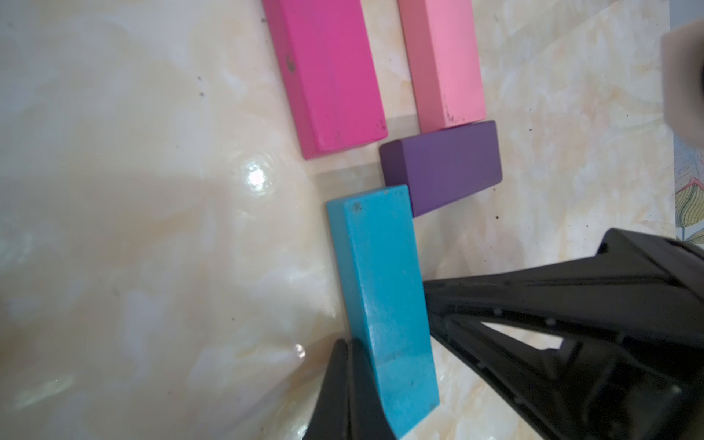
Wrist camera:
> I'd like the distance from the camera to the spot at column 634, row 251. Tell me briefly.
Along the camera's viewing axis, the spot at column 634, row 251 is 3.8 in out.
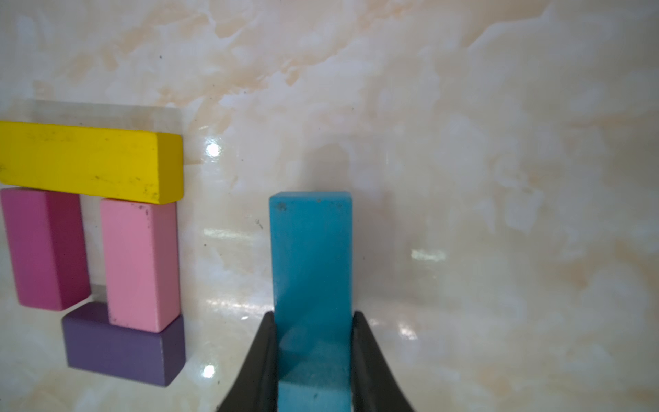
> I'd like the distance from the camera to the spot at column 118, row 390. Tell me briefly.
Along the camera's viewing axis, the spot at column 118, row 390 is 5.6 in out.
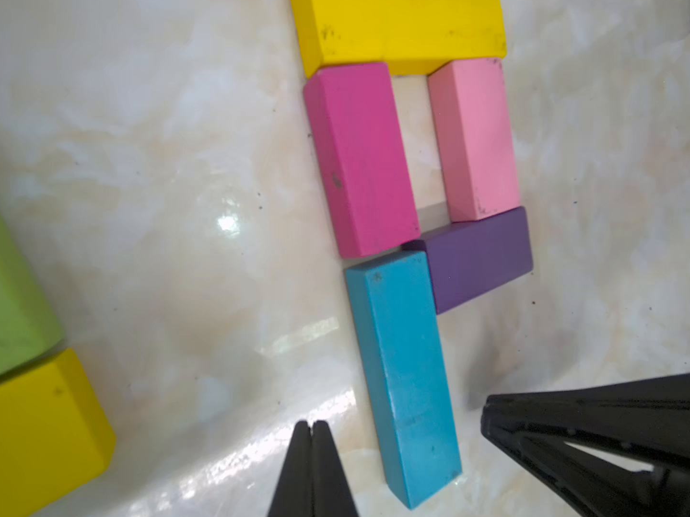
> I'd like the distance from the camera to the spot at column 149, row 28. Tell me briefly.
Along the camera's viewing axis, the spot at column 149, row 28 is 3.5 in out.
